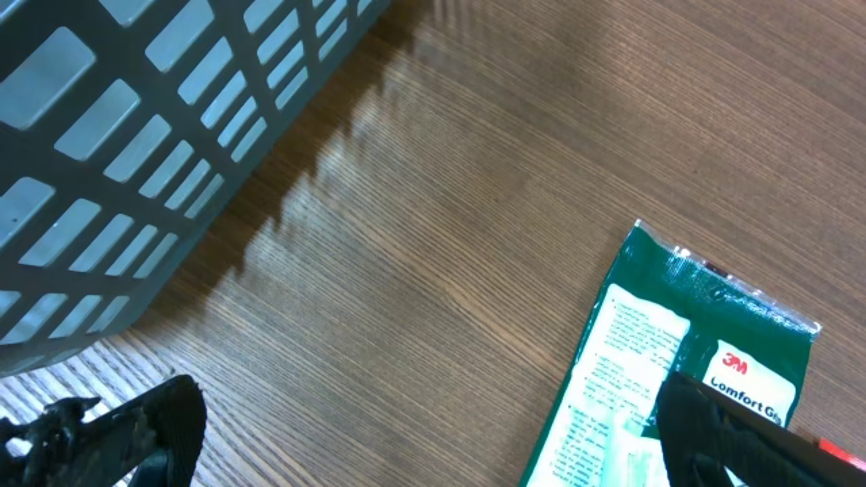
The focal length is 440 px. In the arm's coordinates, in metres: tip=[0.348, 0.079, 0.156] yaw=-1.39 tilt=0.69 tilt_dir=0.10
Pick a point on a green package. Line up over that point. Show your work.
Green package: at (681, 318)
Where the gripper would land: (412, 365)
Offset right in the picture ≈ 0.162 m
Offset up in the picture ≈ 0.029 m
Picture right, in the arm's axes = (cos(yaw), sin(yaw)) = (cos(-1.39), sin(-1.39)) = (0.180, -0.984)
Picture up, in the arm's axes = (-sin(yaw), cos(yaw)) = (0.984, 0.180)
Move = offset right · picture right + offset up · picture up = 0.162 · (0.180, -0.984) + 0.029 · (0.984, 0.180) = (0.058, -0.154) m
Target = tip + move = (0.348, 0.079) + (0.058, -0.154) = (0.406, -0.075) m
Distance to move = √(0.058² + (-0.154)²) = 0.165 m
Lined up already (within 0.02 m)? 0.165 ≥ 0.02, so no
